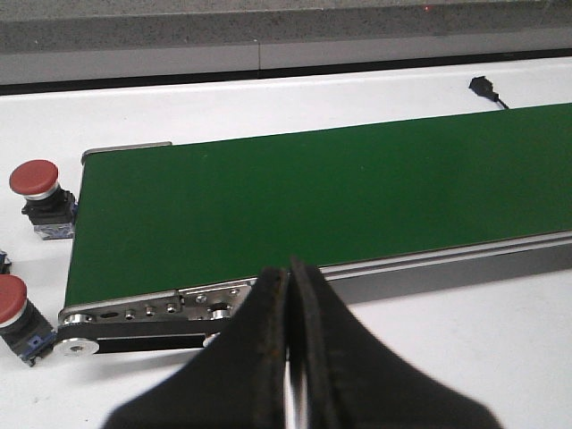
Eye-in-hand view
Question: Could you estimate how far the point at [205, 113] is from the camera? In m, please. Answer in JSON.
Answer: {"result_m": 0.534}

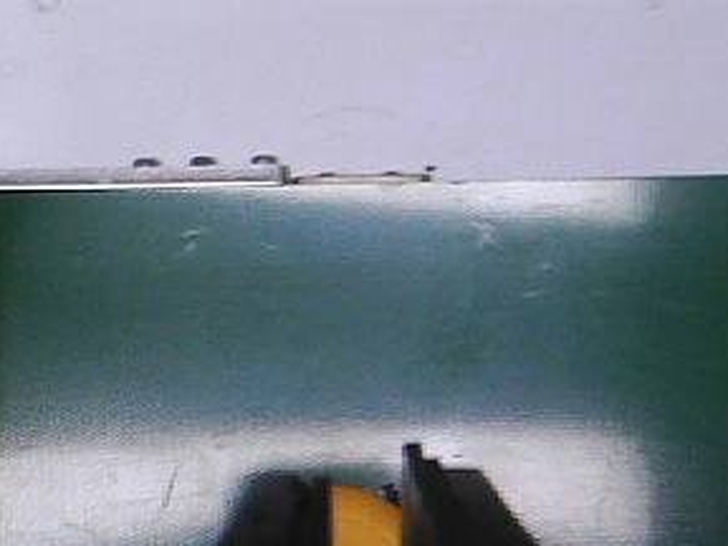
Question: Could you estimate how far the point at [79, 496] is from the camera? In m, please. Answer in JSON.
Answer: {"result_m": 0.274}

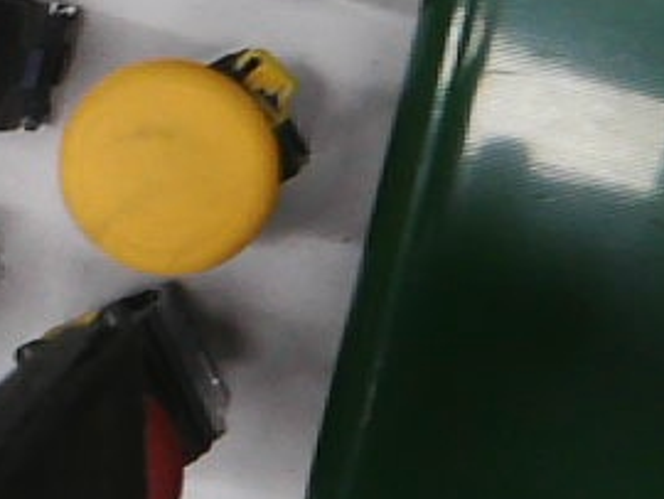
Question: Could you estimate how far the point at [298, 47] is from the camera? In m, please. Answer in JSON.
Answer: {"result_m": 0.281}

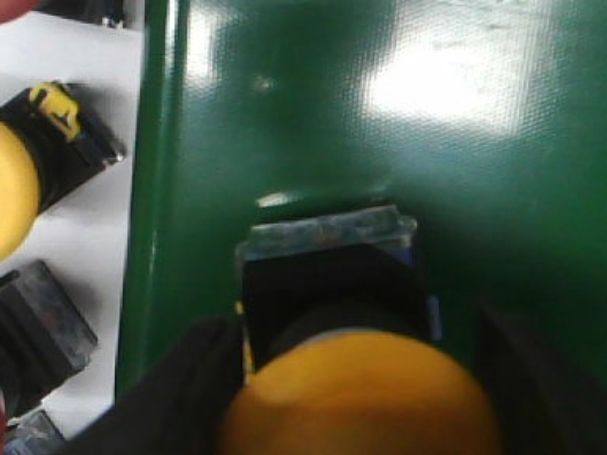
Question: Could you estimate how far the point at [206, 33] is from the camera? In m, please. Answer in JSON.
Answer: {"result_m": 0.168}

